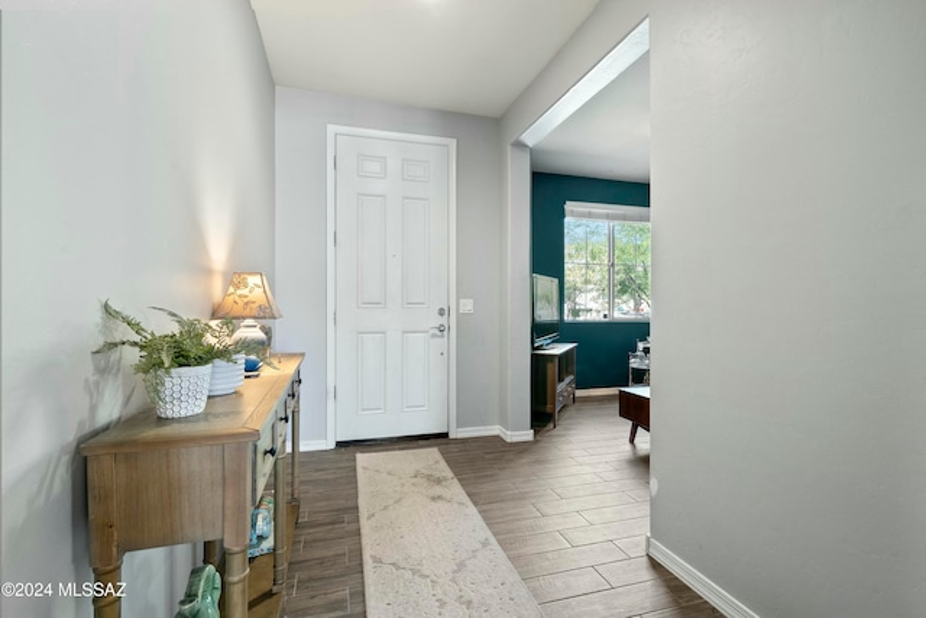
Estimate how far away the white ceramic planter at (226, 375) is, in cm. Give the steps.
Edges: (243, 355), (209, 396)
True size ≈ 14.9 cm
Apparent size = √((243 − 209)² + (396 − 355)²) = 53 px
Focal length ≈ 430 px
Distance from the camera = focal length × true size / apparent size = 430 × 14.9 / 53 = 120.9 cm
